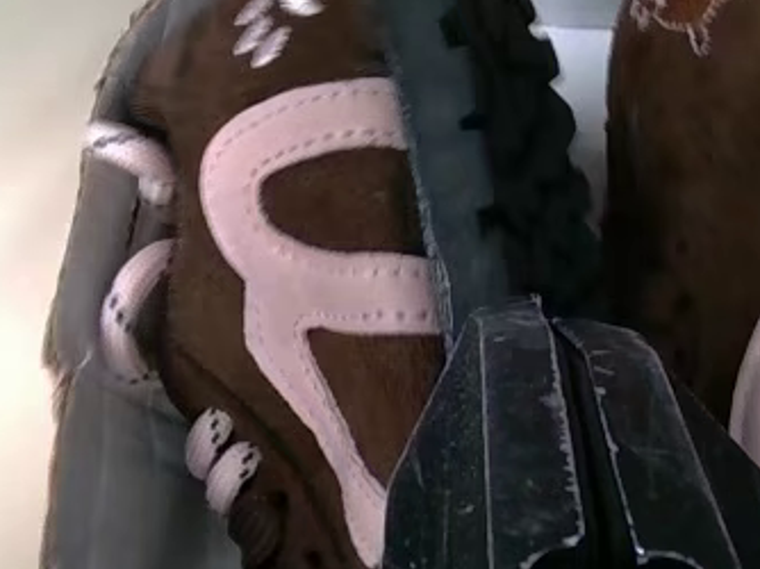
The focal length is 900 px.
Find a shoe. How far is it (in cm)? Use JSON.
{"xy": [319, 278], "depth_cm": 12.4}
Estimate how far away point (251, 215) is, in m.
0.127
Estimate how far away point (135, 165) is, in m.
0.131
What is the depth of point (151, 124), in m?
0.134
